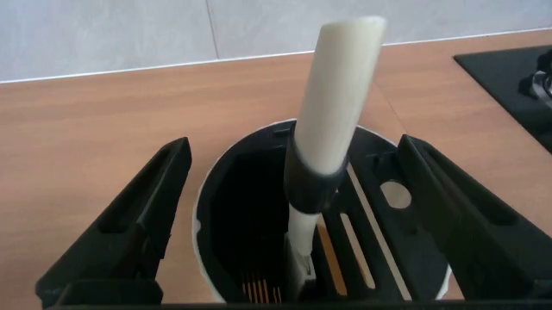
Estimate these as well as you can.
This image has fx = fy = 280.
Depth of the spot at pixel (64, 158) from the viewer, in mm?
434 millimetres
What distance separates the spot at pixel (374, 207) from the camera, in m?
0.151 metres
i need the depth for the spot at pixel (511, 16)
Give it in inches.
25.2 inches
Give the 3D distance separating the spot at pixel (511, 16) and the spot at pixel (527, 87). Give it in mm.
227 millimetres
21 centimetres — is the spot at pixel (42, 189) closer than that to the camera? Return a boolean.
false
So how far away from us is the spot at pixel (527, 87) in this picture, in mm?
536 millimetres
